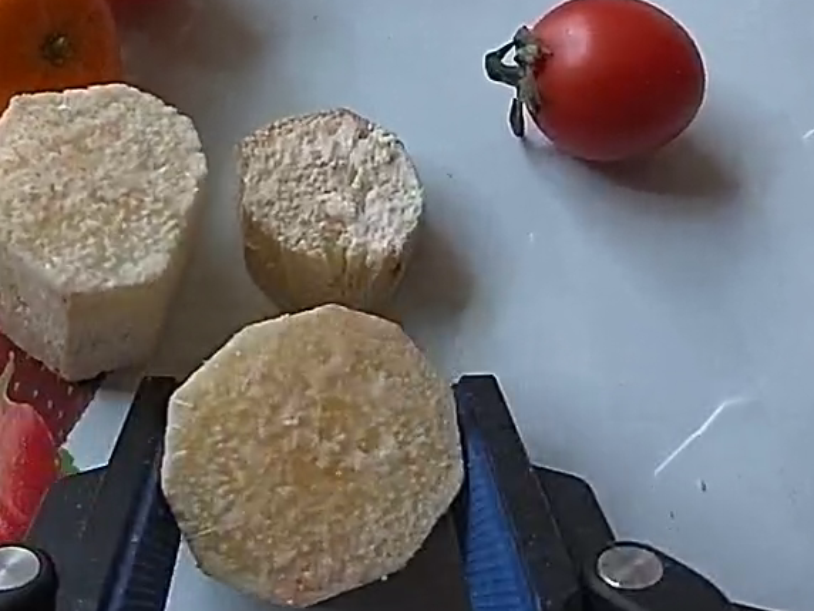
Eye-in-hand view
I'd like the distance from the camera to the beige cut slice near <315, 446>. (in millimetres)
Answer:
100 millimetres.
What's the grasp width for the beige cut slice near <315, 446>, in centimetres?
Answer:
3.6 centimetres.
